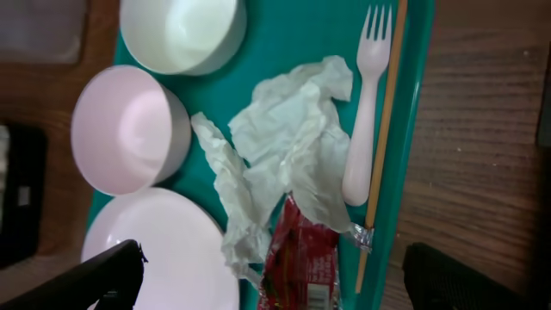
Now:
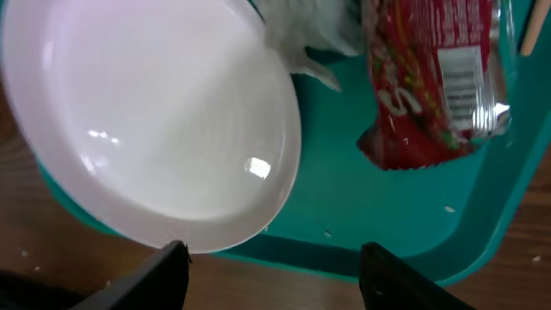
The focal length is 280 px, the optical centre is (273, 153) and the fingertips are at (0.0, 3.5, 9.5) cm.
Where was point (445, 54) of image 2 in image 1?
[311, 287]
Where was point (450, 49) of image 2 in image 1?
[314, 284]
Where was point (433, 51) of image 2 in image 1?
[305, 284]
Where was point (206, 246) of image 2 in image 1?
out of view
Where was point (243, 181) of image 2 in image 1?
out of view
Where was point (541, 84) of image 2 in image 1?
out of view
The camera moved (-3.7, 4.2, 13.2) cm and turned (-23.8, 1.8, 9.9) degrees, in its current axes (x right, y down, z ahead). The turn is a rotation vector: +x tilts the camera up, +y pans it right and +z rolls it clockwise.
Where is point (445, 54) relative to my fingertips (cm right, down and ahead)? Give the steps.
In image 1: (311, 287)
Lens distortion: small
Corrected for the turn = (311, 287) rotated by (23.8, -1.8, -9.9) degrees = (310, 155)
Shift in x = 310 − 445 = -135 px
Pixels from centre = 310 − 273 = 37 px
Depth = (focal length × move right − pixels from centre × move ahead) / shift = (280 × (-3.7) − 37 × 13.2) / (-135) = (-1036 − 488.4) / (-135) = -1524.4 / (-135) = 11.3 cm
Right of the camera = (x − centre x) × depth / focal length = (445 − 273) × 11.3 / 280 = 6.9 cm
Down from the camera = (y − centre y) × depth / focal length = (54 − 153) × 11.3 / 280 = -4.0 cm
From the fingertips = (right, down, depth) − fingertips = (6.9, -4.0, 11.3) − (0.0, 3.5, 9.5) = (6.9, -7.5, 1.8) cm
Is that point where the fingertips would close? no
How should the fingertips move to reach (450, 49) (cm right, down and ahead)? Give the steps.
In image 1: (314, 284)
Lens distortion: small
Corrected for the turn = (314, 284) rotated by (23.8, -1.8, -9.9) degrees = (312, 152)
Shift in x = 312 − 450 = -138 px
Pixels from centre = 312 − 273 = 39 px
Depth = (focal length × move right − pixels from centre × move ahead) / shift = (280 × (-3.7) − 39 × 13.2) / (-138) = (-1036 − 514.8) / (-138) = -1550.8 / (-138) = 11.2 cm
Right of the camera ≈ 7.2 cm
Down from the camera ≈ -4.3 cm
From the fingertips = (right, down, depth) − fingertips = (7.2, -4.3, 11.2) − (0.0, 3.5, 9.5) = (7.2, -7.8, 1.7) cm
Is that point where the fingertips would close? no
